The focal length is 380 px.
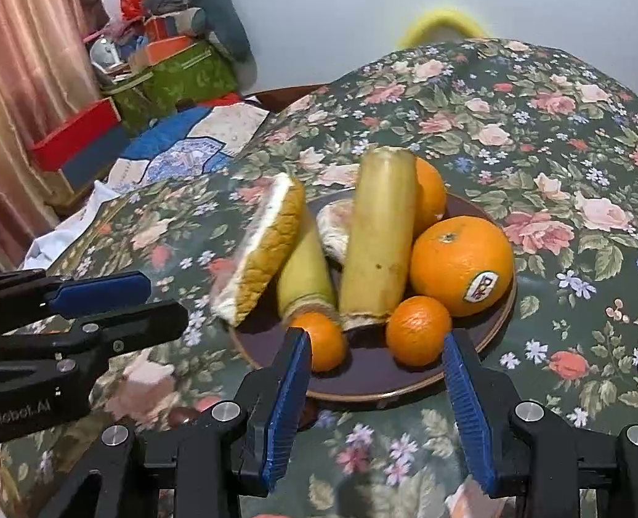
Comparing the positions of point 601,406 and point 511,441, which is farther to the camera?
point 601,406

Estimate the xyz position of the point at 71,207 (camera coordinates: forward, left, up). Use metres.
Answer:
(0.955, 0.744, 0.142)

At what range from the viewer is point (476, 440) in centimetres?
7.2

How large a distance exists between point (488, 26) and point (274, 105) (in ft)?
2.74

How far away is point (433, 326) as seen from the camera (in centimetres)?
18.0

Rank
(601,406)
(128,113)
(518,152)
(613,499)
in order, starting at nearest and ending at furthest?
(613,499) → (601,406) → (518,152) → (128,113)

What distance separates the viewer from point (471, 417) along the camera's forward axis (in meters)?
0.08

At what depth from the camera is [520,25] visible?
40.33 inches

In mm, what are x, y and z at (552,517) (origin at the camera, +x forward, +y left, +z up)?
(43, -36, -44)

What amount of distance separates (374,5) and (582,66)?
1.04 metres

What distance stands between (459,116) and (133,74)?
149.6 centimetres

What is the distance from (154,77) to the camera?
1.33 metres

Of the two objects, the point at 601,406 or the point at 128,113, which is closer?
the point at 601,406

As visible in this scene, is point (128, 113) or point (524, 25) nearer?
point (524, 25)

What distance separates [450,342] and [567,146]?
0.34m

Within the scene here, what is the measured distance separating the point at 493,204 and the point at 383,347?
6.14 inches

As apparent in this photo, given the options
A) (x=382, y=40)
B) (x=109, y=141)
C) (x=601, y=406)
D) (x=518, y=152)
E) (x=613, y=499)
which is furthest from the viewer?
(x=382, y=40)

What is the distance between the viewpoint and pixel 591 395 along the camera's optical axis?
0.518 feet

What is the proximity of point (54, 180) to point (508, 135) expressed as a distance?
116.3cm

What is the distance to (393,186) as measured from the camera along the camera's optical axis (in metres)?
0.21

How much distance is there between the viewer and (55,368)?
0.10m

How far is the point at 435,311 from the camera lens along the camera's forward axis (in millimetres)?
183

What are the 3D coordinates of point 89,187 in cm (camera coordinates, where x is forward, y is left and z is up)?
(97.7, 69.3, 20.2)
